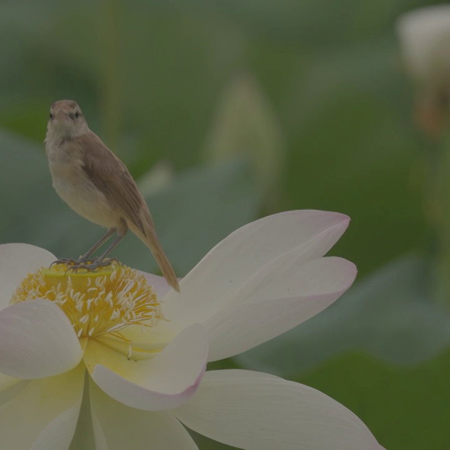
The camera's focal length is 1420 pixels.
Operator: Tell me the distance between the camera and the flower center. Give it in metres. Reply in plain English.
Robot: The z-distance from the camera to the flower center is 0.991 meters.
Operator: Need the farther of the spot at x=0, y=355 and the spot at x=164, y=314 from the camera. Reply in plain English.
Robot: From the camera's viewpoint, the farther of the spot at x=0, y=355 and the spot at x=164, y=314 is the spot at x=164, y=314.
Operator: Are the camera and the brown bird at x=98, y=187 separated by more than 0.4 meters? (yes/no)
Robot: yes
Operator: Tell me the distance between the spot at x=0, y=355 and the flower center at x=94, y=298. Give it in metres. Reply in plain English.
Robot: distance from the spot at x=0, y=355 to the flower center at x=94, y=298 is roughly 0.152 meters
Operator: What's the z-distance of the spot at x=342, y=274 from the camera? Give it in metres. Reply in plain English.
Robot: Judging by eye, the spot at x=342, y=274 is 0.932 meters from the camera.
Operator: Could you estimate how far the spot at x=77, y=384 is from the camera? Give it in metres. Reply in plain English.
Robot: The spot at x=77, y=384 has a depth from the camera of 0.944 meters.
